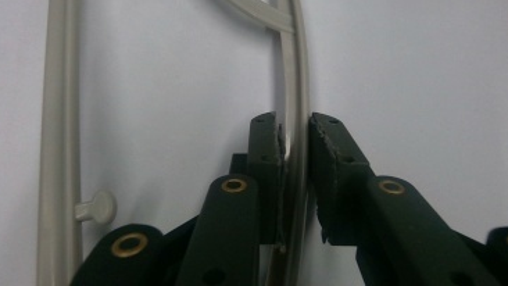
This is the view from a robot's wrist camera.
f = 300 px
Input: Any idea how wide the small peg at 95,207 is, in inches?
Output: 0.4 inches
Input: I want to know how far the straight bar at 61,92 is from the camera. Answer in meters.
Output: About 0.092 meters from the camera.
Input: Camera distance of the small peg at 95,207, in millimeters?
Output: It's roughly 81 millimeters from the lens.
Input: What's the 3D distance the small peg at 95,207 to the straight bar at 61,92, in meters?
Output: Roughly 0.038 meters.
